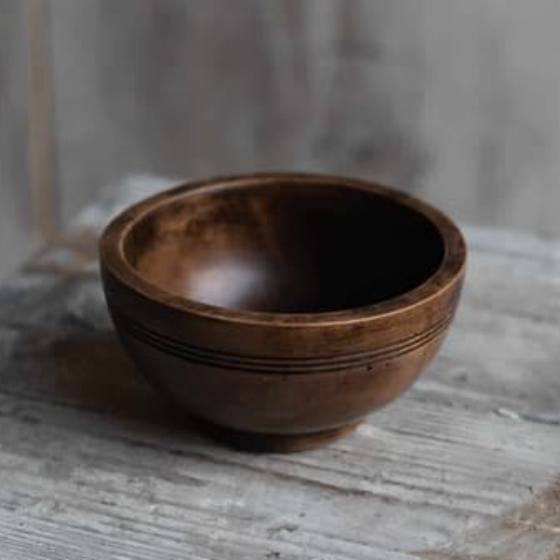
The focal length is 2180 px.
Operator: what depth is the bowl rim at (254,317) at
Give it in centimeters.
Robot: 85
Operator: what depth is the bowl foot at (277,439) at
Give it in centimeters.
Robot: 90
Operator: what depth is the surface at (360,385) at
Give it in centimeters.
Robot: 86
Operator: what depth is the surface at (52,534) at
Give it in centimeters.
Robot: 86
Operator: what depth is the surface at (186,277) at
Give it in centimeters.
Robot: 98
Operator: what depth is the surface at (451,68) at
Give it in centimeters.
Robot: 131
